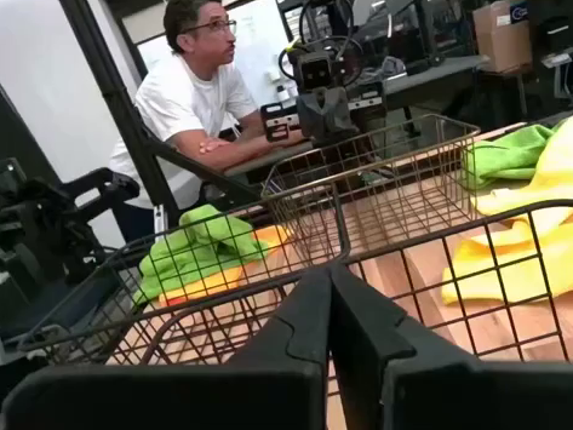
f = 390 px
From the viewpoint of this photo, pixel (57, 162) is 287.4 cm away.
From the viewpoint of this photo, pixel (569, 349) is 29.3 cm away.
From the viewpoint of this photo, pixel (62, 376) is 3.5 cm away.
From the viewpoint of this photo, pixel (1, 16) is 267.4 cm away.
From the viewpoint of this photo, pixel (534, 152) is 59.2 cm away.
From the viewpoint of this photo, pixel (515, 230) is 42.0 cm away.
